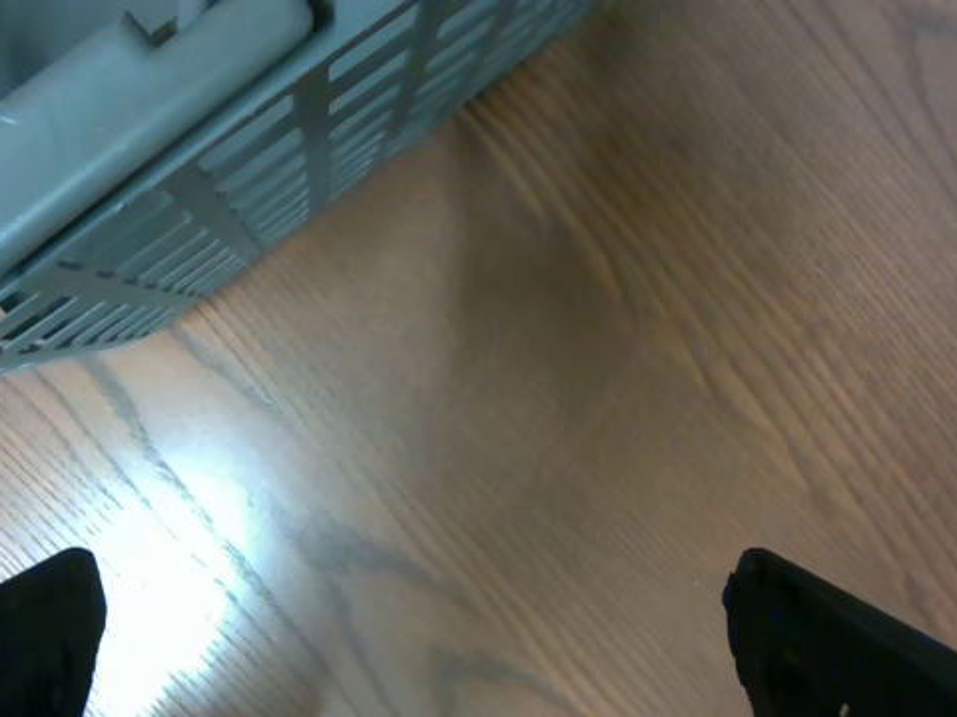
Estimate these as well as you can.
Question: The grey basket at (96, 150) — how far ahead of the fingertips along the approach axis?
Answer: Approx. 1.3 centimetres.

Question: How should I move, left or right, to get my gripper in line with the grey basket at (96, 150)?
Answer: I'm going with left.

